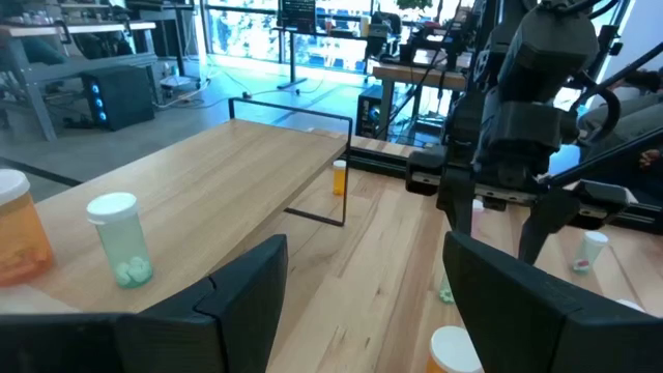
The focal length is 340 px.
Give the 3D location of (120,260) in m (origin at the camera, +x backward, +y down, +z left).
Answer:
(-0.221, 0.047, 0.142)

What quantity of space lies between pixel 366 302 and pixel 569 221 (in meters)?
0.237

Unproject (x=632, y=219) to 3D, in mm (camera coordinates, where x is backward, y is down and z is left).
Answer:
(-601, 53, -539)

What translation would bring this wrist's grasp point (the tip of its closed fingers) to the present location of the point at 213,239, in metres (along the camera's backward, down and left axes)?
(-0.167, 0.022, 0.110)

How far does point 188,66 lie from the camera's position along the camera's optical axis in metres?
4.251

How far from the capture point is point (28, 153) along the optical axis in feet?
8.377

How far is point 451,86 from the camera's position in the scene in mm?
1827

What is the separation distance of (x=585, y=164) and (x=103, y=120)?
3.515m

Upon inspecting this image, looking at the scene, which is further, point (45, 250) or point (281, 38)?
point (281, 38)

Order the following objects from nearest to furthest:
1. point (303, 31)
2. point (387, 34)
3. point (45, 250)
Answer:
point (45, 250) < point (387, 34) < point (303, 31)

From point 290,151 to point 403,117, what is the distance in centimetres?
272.9

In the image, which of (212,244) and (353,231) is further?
(353,231)

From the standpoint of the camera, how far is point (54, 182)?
2199 millimetres

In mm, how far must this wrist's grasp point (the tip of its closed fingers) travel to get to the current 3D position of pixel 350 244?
414

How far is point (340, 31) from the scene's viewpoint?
158.34 inches

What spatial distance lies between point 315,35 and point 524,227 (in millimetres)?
4078

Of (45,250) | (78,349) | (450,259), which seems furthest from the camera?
(45,250)

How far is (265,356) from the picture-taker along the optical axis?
0.276ft

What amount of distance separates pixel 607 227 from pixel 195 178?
692 mm

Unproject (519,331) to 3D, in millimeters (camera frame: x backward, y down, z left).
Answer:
(-69, 29, -38)

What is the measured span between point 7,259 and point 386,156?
2.152 ft

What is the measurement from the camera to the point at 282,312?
1.299 ft

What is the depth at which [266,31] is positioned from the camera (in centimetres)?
443.4

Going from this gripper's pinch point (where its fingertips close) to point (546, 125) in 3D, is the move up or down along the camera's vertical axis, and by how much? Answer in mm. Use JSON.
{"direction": "up", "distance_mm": 70}

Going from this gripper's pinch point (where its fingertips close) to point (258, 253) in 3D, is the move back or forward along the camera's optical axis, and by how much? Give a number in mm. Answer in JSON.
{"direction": "back", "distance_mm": 21}

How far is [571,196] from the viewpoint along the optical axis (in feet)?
0.942

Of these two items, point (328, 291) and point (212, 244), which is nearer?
point (212, 244)
